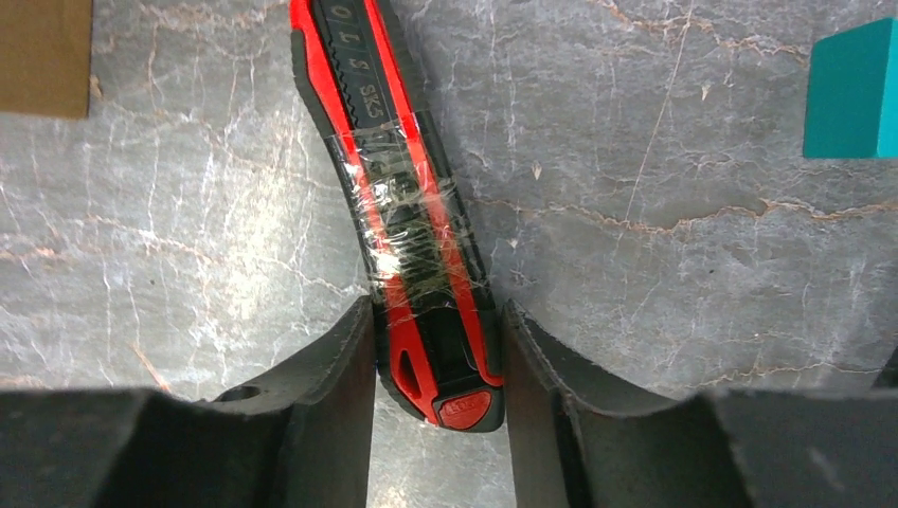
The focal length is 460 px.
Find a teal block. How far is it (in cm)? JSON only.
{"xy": [852, 84], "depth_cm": 12.7}
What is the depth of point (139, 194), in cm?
14.6
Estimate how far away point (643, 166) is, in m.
0.15
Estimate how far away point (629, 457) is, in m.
0.04
